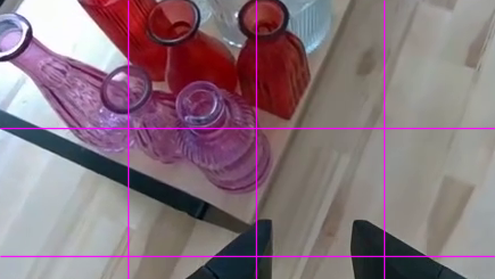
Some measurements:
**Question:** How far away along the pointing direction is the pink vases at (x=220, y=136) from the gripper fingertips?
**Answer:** About 144 mm

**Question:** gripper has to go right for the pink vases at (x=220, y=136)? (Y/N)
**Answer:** N

